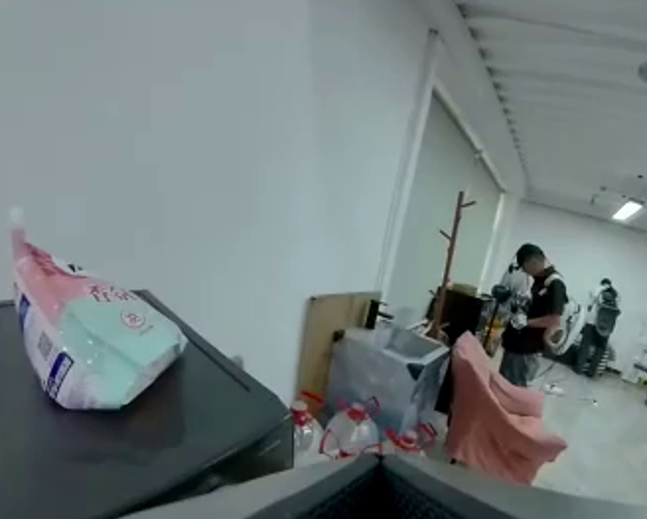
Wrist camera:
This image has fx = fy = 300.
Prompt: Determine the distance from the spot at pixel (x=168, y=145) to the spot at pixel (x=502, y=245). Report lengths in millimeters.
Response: 4541 mm

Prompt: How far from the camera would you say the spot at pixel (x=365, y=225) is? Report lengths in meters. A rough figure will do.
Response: 1.57 m

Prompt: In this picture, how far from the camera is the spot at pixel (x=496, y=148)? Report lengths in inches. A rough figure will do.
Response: 122 in

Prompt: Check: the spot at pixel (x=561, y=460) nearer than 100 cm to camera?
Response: No

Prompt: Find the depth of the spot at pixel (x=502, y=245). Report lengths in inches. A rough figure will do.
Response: 161 in

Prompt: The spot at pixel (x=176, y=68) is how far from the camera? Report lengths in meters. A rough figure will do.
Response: 0.76 m

